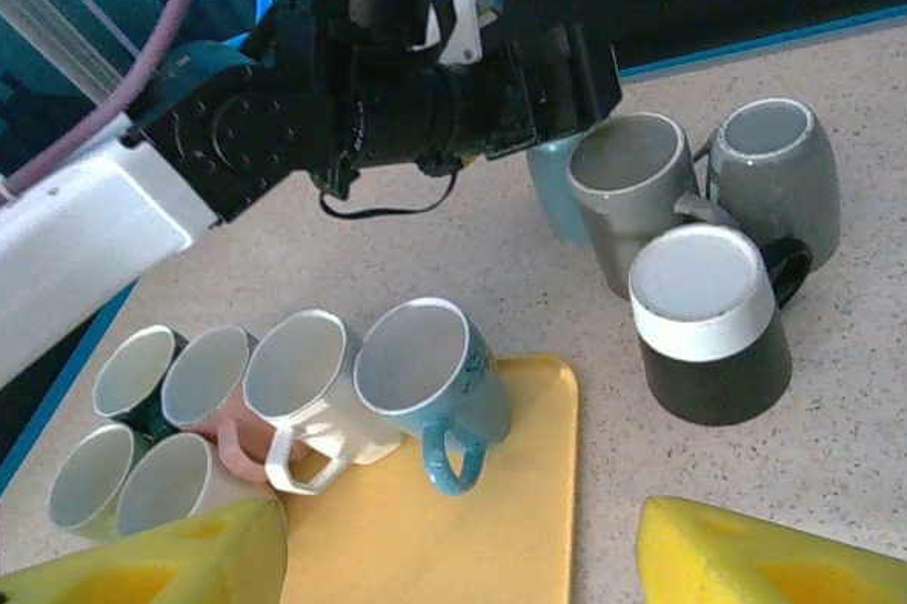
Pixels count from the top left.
Tell me the move, in the camera's own directions (left/right, up/down, forward/back), that brings the yellow tray near (409, 575) to where the light blue mug near (426, 375) is. Give it in centimeters. Use signs: + is left and up and forward.
(-1.1, 13.1, 1.7)
If someone slid the white mug near (300, 371) over to the yellow tray near (409, 575), would it travel up or down in the frame?
down
Does 70 cm of forward motion undershoot the white mug near (300, 371), in terms of where the gripper's fingertips end up?
No
quick one: gripper goes right, does it move toward the white mug near (300, 371)?
No
